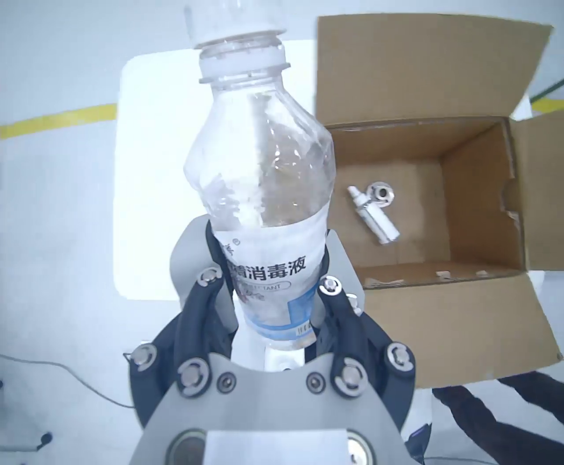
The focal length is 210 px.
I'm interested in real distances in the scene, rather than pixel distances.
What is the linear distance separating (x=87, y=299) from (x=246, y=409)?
58.29 inches

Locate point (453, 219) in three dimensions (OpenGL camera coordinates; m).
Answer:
(0.370, 0.031, -0.420)

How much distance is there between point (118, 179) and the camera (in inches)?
19.00

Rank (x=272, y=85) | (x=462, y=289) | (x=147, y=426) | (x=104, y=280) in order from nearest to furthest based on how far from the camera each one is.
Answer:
1. (x=147, y=426)
2. (x=272, y=85)
3. (x=462, y=289)
4. (x=104, y=280)

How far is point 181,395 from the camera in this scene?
2.12 inches

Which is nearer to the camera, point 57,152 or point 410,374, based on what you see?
point 410,374

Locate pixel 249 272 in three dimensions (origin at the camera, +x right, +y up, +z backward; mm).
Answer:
(-12, -18, -97)

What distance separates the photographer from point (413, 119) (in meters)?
0.293

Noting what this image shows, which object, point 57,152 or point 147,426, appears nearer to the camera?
point 147,426

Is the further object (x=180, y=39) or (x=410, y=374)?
(x=180, y=39)

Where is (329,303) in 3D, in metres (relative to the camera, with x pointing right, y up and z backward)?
(0.022, -0.028, -0.084)

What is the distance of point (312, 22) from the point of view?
1.096 m

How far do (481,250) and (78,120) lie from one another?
1811mm

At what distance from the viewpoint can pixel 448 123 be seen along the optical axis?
0.997 ft

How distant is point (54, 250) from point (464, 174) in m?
1.768

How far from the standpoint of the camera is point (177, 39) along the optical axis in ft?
3.682

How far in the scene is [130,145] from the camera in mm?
483

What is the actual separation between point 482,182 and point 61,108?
192.6 centimetres

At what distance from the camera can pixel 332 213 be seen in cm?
44.9

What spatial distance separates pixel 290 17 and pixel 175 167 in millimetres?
1279

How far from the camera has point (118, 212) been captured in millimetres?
480

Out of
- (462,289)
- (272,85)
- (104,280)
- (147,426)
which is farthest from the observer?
(104,280)

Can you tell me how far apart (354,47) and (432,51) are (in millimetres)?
97
